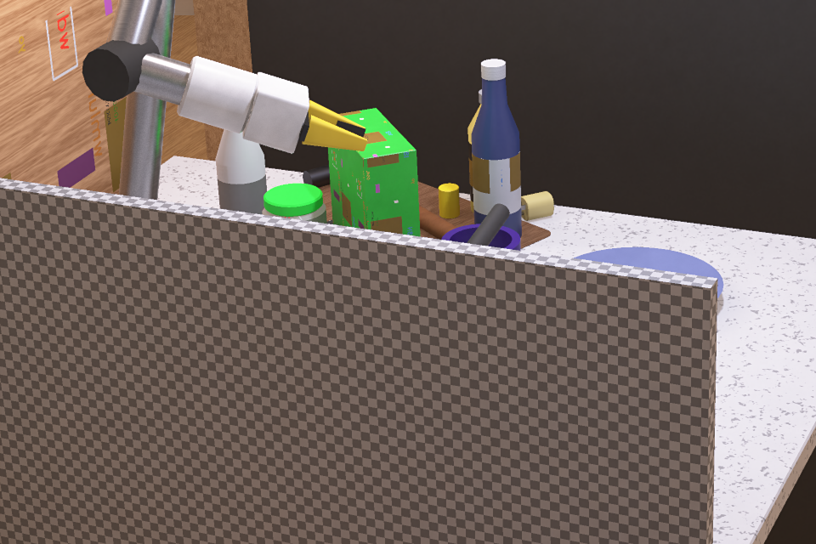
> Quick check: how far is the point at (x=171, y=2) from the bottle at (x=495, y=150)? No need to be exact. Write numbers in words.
forty-eight centimetres
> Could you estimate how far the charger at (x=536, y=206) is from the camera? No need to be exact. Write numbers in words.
two hundred seventy-four centimetres
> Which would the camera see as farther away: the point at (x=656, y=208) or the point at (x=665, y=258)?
the point at (x=656, y=208)
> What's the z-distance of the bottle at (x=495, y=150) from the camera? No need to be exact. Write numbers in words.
two hundred sixty-three centimetres
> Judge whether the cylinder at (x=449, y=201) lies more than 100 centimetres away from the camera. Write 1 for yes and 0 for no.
1
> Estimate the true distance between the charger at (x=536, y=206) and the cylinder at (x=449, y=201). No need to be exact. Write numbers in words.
eleven centimetres
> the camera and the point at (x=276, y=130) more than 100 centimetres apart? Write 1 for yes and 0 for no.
1
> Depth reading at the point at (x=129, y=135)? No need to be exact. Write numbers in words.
two hundred forty-four centimetres
